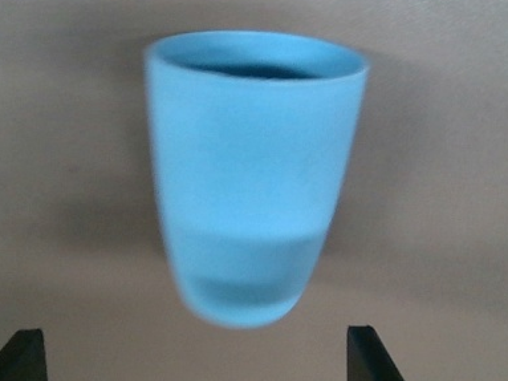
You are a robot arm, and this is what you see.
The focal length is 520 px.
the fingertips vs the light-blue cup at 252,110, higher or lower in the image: lower
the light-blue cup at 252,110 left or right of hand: right
